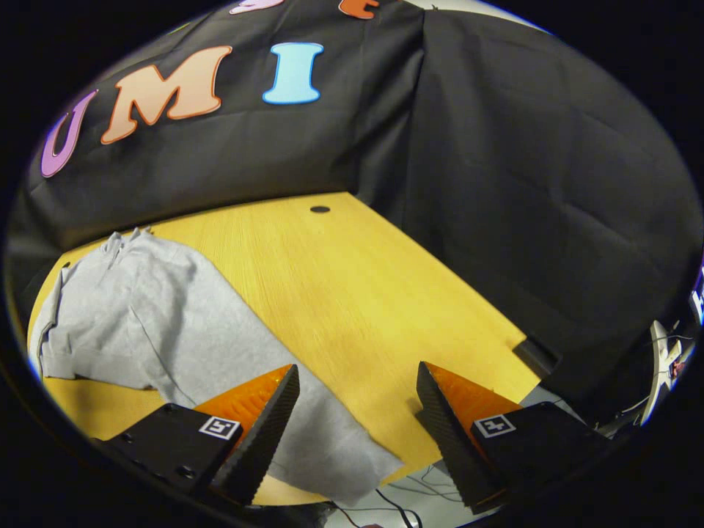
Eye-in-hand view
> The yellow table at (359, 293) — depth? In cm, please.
35.9 cm.
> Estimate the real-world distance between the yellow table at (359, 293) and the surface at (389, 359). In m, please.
0.132 m.
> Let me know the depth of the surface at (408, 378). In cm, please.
23.3 cm.
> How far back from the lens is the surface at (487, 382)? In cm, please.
22.1 cm.
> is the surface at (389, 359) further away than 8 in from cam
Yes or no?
Yes.
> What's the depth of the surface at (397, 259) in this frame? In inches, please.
17.7 in.
